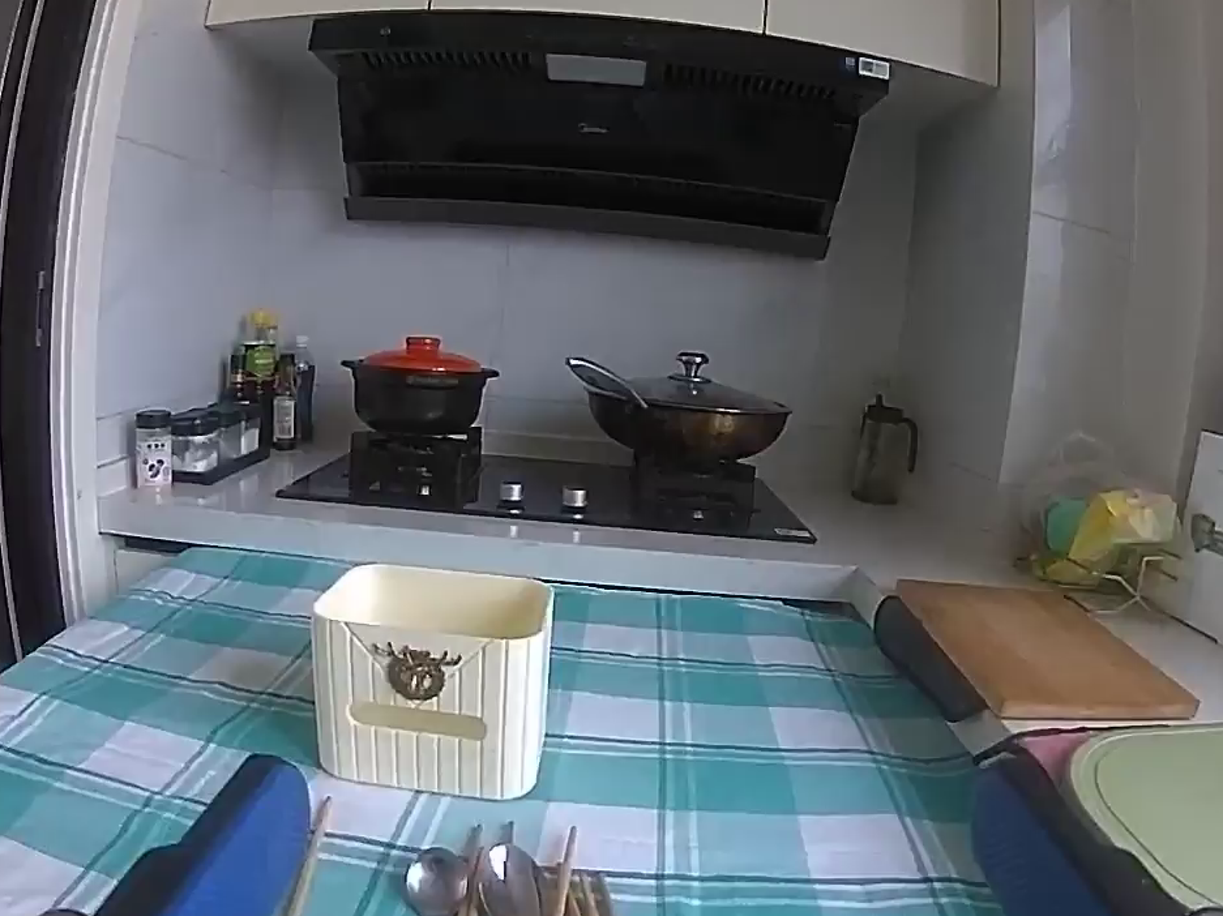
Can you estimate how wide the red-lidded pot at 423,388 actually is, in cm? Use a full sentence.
The red-lidded pot at 423,388 has a width of 20.0 cm.

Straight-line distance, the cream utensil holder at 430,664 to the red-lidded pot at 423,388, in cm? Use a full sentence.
From the cream utensil holder at 430,664 to the red-lidded pot at 423,388 it is 73.7 cm.

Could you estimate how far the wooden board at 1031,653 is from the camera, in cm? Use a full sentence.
The depth of the wooden board at 1031,653 is 67.5 cm.

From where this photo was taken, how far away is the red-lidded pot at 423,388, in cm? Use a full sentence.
Seen from the camera, the red-lidded pot at 423,388 lies at a depth of 115.6 cm.

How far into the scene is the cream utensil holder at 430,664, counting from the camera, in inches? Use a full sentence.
Along the camera's viewing axis, the cream utensil holder at 430,664 is 19.8 in out.

